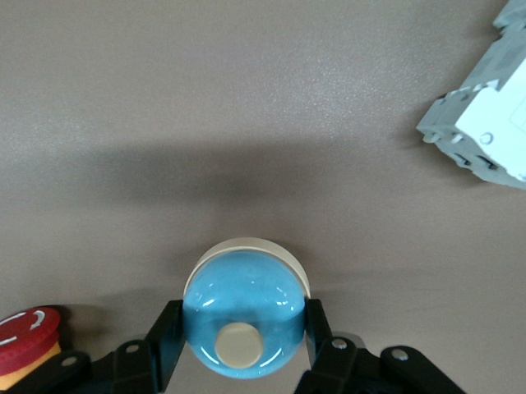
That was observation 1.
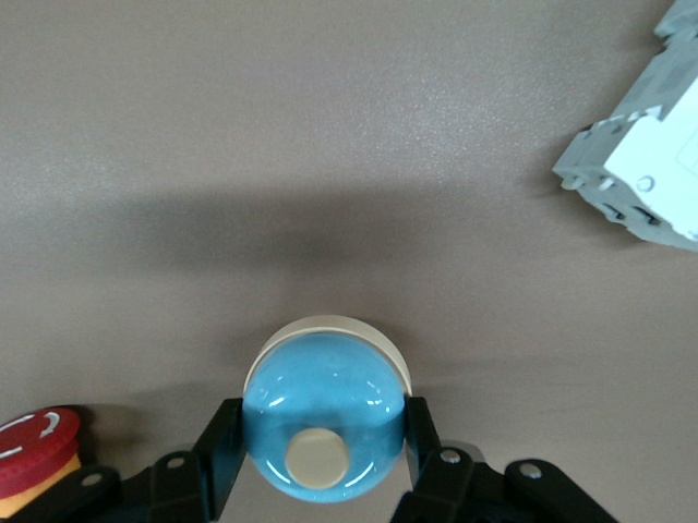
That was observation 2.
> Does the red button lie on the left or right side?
Left
